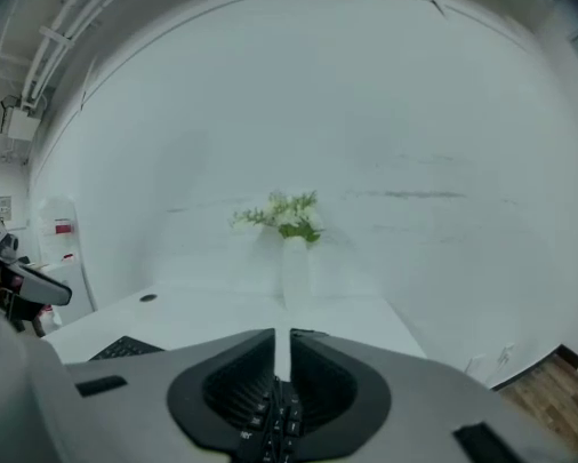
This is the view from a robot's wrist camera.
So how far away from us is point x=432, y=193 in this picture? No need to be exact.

43 cm.

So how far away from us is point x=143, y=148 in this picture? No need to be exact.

61 cm.

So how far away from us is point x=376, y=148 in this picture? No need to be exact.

46 cm.

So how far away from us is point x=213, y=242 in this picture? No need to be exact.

56 cm.

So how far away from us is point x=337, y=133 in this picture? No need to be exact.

48 cm.

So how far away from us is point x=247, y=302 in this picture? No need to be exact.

50 cm.

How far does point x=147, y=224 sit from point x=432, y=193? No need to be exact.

105 cm.

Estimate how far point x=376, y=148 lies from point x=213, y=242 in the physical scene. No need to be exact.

60 cm.

